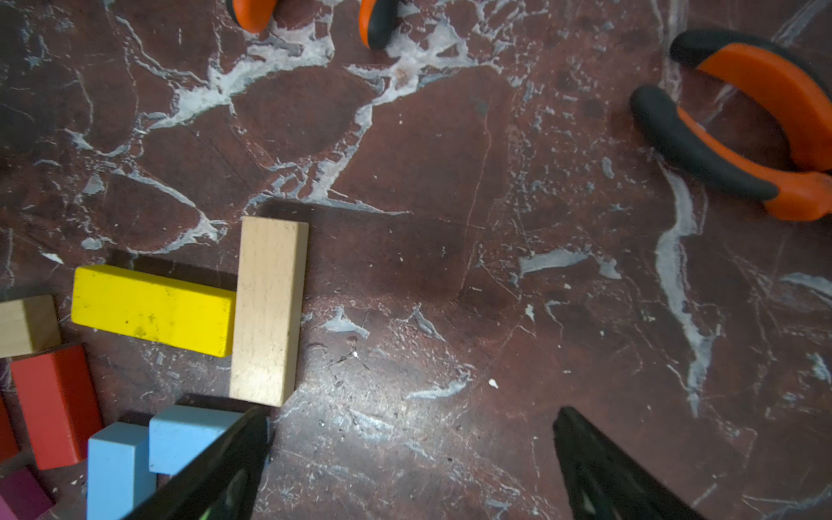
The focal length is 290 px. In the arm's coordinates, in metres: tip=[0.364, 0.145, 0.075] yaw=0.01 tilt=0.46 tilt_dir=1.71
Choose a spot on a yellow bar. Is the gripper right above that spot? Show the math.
Yellow bar: pixel (151, 307)
Going straight down, the gripper lands at: (418, 355)
Error right in the picture: about -0.142 m
Error up in the picture: about 0.023 m
Picture right, in the arm's axes = (cos(yaw), sin(yaw)) = (cos(0.01), sin(0.01)) = (1.000, 0.010)
Picture up, in the arm's axes = (-sin(yaw), cos(yaw)) = (-0.010, 1.000)
Move = error right * picture right + error up * picture up = -0.142 * (1.000, 0.010) + 0.023 * (-0.010, 1.000) = (-0.142, 0.022) m
New position = tip + move = (0.364, 0.145) + (-0.142, 0.022) = (0.222, 0.167) m
Distance to move = sqrt((-0.142)^2 + 0.022^2) = 0.144 m
Lined up (within 0.02 m)? 0.144 >= 0.02, so no
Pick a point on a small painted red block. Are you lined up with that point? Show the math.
Small painted red block: pixel (62, 403)
Going straight down, the gripper lands at: (418, 355)
Error right in the picture: about -0.199 m
Error up in the picture: about -0.029 m
Picture right, in the arm's axes = (cos(yaw), sin(yaw)) = (cos(0.01), sin(0.01)) = (1.000, 0.010)
Picture up, in the arm's axes = (-sin(yaw), cos(yaw)) = (-0.010, 1.000)
Move = error right * picture right + error up * picture up = -0.199 * (1.000, 0.010) + (-0.029) * (-0.010, 1.000) = (-0.199, -0.031) m
New position = tip + move = (0.364, 0.145) + (-0.199, -0.031) = (0.165, 0.114) m
Distance to move = sqrt((-0.199)^2 + (-0.031)^2) = 0.201 m
Lined up (within 0.02 m)? 0.201 >= 0.02, so no
